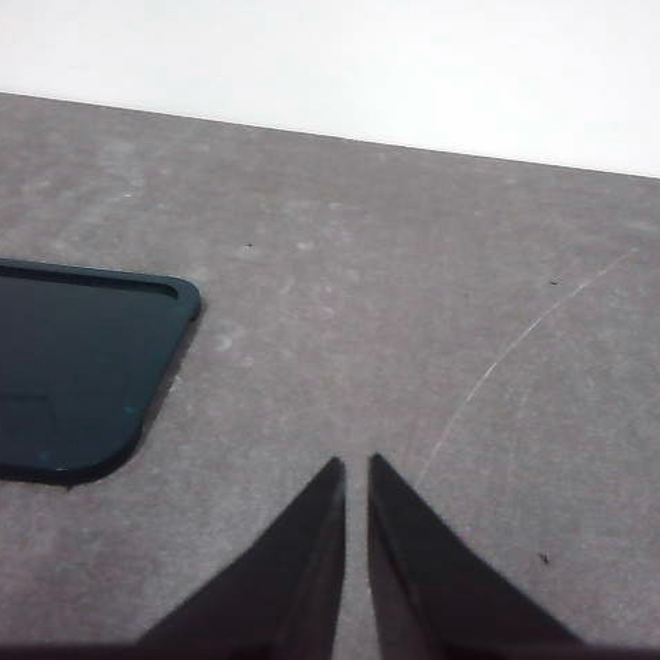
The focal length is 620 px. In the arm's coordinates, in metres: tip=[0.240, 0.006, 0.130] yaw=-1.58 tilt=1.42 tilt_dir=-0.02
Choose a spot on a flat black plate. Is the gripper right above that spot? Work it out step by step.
Flat black plate: pixel (28, 363)
Where the gripper would land: below the image
Offset right in the image: about -0.158 m
Offset up in the image: about 0.169 m
Image right, in the arm's axes = (cos(yaw), sin(yaw)) = (cos(-1.58), sin(-1.58)) = (-0.009, -1.000)
Image up, in the arm's axes = (-sin(yaw), cos(yaw)) = (1.000, -0.009)
Move = offset right * image right + offset up * image up = -0.158 * (-0.009, -1.000) + 0.169 * (1.000, -0.009) = (0.170, 0.156) m
New position = tip + move = (0.240, 0.006) + (0.170, 0.156) = (0.410, 0.162) m
Distance to move = sqrt(0.170^2 + 0.156^2) = 0.231 m
Lined up (within 0.02 m)? 0.231 >= 0.02, so no
